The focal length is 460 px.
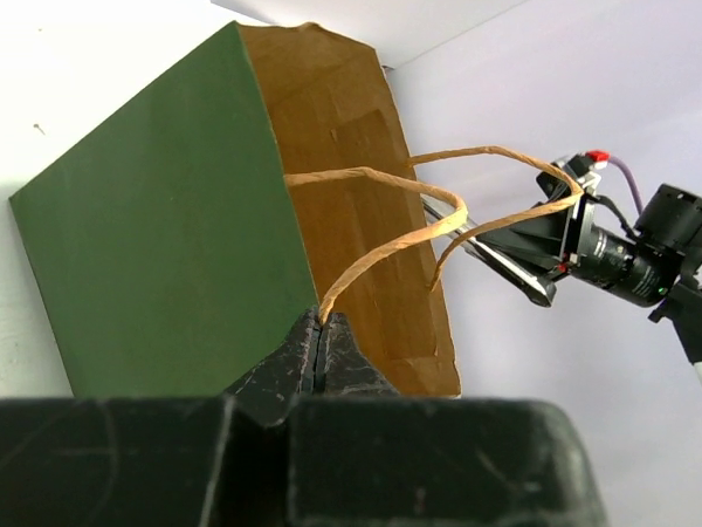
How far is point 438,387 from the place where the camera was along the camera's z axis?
0.887 feet

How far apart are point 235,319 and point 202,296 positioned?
0.02 meters

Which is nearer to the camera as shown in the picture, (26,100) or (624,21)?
(26,100)

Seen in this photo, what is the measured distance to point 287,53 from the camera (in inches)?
9.46

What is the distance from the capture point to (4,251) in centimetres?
33.0

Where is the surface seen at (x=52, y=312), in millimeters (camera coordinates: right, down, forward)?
(-220, 36, 331)

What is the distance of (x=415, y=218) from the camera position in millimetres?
272

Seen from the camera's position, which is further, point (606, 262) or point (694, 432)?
point (694, 432)

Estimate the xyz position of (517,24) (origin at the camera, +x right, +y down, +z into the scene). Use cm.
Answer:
(26.3, -37.8, 73.0)

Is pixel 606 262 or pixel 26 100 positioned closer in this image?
pixel 26 100

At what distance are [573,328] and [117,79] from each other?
0.72 metres

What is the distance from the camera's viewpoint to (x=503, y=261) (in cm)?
45.5

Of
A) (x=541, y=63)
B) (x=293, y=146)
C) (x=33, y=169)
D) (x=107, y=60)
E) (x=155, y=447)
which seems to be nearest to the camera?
(x=155, y=447)

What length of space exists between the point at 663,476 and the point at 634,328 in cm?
23.4

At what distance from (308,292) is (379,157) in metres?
0.12

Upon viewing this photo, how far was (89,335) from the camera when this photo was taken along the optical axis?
0.998 ft

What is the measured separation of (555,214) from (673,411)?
1.488 feet

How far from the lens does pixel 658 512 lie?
719 millimetres

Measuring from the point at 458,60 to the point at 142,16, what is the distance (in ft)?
1.73

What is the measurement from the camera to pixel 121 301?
0.27 m

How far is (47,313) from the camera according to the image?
34.0cm

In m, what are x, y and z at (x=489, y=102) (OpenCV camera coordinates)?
(0.232, -0.269, 0.773)

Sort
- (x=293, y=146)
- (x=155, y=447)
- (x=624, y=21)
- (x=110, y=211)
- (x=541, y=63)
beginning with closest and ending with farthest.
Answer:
(x=155, y=447)
(x=110, y=211)
(x=293, y=146)
(x=624, y=21)
(x=541, y=63)
